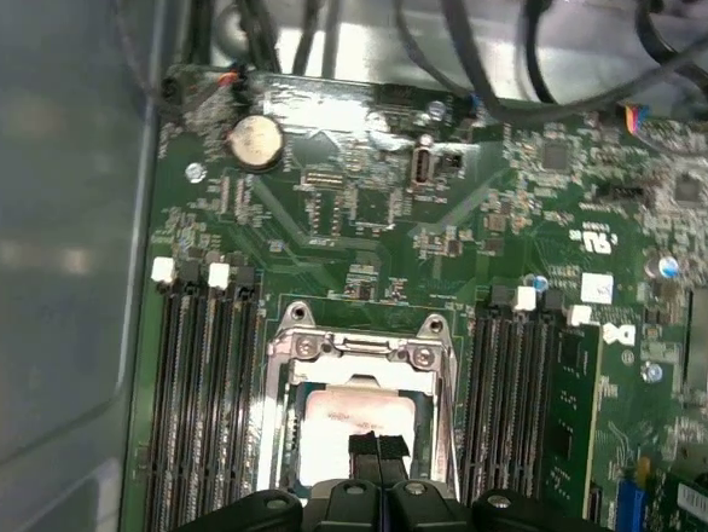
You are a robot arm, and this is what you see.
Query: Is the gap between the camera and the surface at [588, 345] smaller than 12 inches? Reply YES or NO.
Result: YES.
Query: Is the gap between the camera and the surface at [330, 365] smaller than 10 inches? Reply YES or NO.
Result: YES.
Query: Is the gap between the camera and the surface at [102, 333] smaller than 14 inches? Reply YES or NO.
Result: YES.
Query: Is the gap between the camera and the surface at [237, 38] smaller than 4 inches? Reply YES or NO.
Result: NO.
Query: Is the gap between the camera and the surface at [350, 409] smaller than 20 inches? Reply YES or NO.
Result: YES.
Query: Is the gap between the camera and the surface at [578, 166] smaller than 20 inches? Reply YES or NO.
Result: YES.
